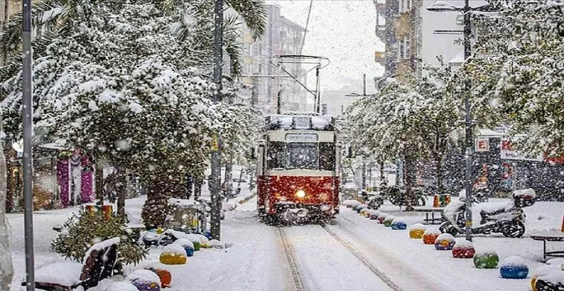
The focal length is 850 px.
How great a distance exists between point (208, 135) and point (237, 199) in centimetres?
3106

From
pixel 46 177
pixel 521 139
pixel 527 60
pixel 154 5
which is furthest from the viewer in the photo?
pixel 46 177

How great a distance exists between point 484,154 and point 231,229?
2870 centimetres

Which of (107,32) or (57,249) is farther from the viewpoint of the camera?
(107,32)

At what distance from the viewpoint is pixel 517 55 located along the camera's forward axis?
48.8 feet

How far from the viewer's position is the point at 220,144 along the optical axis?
2214 cm

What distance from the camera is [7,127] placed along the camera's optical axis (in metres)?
20.5

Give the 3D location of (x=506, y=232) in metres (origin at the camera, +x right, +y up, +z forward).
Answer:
(6.28, -2.43, 23.64)

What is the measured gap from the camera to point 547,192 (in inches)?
1854

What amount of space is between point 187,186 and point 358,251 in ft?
52.2

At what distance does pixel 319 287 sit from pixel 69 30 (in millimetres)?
11273

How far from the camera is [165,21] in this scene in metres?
20.7

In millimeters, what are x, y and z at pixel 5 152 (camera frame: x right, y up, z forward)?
(-10891, -280, 33375)

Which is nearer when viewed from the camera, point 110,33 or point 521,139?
point 110,33

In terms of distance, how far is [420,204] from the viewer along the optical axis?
1804 inches

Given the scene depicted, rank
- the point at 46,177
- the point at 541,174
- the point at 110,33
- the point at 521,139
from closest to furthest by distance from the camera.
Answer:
the point at 110,33 < the point at 521,139 < the point at 46,177 < the point at 541,174

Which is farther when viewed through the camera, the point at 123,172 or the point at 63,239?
the point at 123,172

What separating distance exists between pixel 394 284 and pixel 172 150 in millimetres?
6564

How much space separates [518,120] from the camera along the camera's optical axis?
53.4ft

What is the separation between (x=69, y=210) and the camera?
127ft

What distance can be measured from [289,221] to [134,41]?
1297 centimetres

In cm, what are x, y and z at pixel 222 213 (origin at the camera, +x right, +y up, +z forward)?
(-220, -255, 3158)

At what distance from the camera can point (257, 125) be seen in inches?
2530
